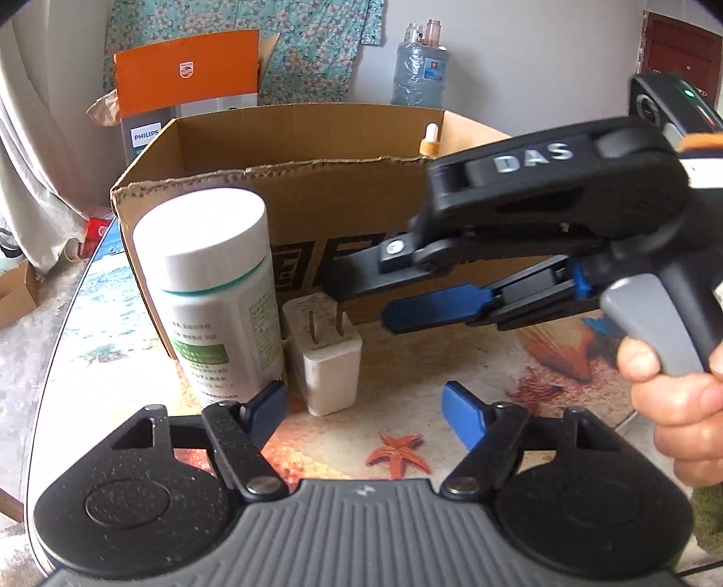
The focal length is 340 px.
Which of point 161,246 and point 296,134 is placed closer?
point 161,246

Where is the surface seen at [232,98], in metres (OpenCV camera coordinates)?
(-0.402, -0.644, 0.832)

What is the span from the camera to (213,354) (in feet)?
0.39

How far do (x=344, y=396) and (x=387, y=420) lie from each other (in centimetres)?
2.9

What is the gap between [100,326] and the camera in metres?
0.20

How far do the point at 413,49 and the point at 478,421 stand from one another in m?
1.71

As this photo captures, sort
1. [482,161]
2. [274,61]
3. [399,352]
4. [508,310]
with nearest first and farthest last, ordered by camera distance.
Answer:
1. [482,161]
2. [508,310]
3. [399,352]
4. [274,61]

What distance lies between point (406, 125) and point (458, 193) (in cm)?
32.9

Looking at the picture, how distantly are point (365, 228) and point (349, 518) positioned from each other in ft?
0.50

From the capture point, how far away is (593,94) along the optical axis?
5.652ft

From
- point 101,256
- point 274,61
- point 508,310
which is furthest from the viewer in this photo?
point 274,61

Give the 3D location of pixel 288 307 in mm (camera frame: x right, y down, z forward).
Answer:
(-38, 0, 168)

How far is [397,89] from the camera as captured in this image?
56.13 inches

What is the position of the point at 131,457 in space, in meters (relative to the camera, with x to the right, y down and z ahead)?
(-0.054, 0.035, 0.059)

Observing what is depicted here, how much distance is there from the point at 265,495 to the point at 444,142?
0.42 meters

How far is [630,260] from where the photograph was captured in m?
0.09

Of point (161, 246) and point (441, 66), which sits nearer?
point (161, 246)

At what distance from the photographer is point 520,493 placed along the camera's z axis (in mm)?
54

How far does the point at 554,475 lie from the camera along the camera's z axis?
5.8 centimetres

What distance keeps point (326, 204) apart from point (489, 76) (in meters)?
2.08

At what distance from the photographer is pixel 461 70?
151.1 cm

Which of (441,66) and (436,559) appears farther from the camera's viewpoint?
(441,66)

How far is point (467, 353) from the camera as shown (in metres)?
0.22
